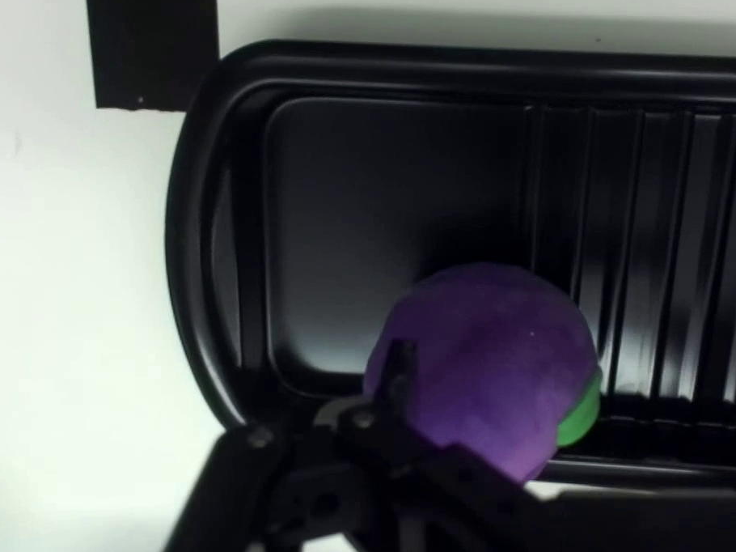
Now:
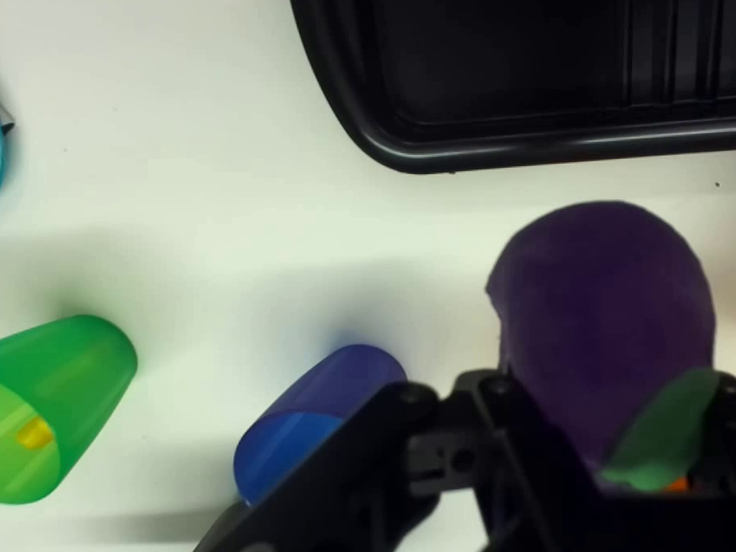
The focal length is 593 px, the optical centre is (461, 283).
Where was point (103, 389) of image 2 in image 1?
out of view
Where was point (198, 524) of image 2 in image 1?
out of view
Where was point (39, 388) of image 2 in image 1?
out of view
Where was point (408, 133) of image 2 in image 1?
[283, 413]
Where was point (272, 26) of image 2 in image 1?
[156, 276]
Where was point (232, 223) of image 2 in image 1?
[78, 463]
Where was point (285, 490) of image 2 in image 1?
on the gripper
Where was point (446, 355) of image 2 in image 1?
out of view
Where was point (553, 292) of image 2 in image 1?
moved
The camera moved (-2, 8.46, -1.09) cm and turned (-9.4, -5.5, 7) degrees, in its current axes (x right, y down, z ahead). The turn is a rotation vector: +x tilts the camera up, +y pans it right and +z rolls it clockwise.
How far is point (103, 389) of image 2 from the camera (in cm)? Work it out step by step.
Match in image 1: out of view, so can't triangulate
Depth ≈ 30.9 cm
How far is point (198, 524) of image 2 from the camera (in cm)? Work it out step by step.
Match in image 1: out of view, so can't triangulate
Depth ≈ 39.6 cm
